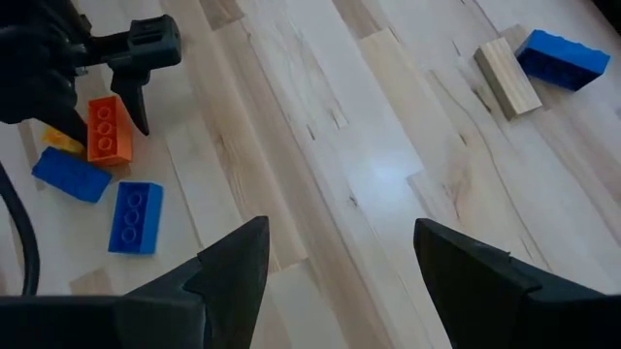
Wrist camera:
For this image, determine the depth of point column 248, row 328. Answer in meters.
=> 0.083 m.
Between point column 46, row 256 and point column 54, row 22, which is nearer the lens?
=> Point column 54, row 22.
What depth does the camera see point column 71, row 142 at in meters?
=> 0.306 m.
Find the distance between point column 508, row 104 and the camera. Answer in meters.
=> 0.283 m.
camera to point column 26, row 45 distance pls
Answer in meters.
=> 0.184 m.
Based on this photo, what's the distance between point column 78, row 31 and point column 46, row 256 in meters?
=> 0.218 m.
